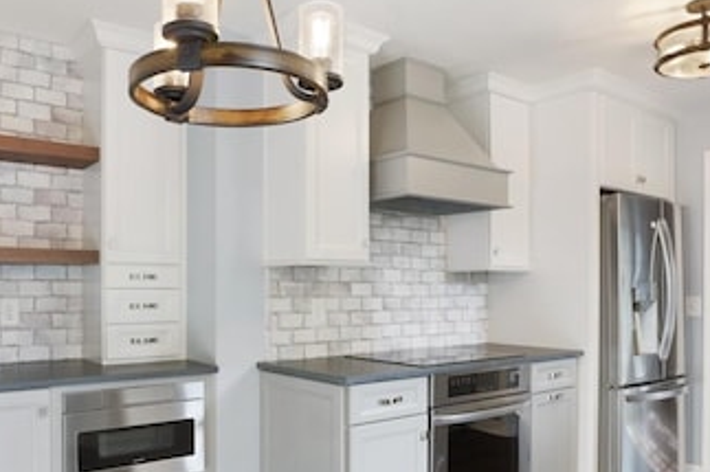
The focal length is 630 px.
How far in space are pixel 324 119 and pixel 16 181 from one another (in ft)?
4.87

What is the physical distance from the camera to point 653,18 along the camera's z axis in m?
3.14

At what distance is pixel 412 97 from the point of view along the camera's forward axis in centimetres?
357

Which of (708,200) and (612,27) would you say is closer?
(612,27)

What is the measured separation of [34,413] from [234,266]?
1.08 metres

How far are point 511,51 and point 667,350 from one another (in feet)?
6.78

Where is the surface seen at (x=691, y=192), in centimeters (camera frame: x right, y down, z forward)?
(218, -26, 445)

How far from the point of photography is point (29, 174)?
293 centimetres

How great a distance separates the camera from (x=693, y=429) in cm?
427

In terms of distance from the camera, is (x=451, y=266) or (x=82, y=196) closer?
(x=82, y=196)

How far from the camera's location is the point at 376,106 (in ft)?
12.1

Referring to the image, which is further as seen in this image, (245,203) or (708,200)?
(708,200)

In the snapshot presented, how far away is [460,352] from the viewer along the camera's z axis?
360 cm

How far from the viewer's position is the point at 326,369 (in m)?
2.81

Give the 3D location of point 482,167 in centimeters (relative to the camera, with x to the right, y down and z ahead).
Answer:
(68, -36, 363)

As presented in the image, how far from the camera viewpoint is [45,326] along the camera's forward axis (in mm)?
2886

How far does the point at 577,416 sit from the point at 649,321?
74 cm

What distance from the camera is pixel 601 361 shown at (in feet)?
12.4

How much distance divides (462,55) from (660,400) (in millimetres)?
2374

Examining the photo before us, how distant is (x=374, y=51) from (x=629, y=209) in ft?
5.83

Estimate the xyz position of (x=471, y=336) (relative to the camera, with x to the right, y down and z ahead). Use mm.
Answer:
(746, 680, 4200)
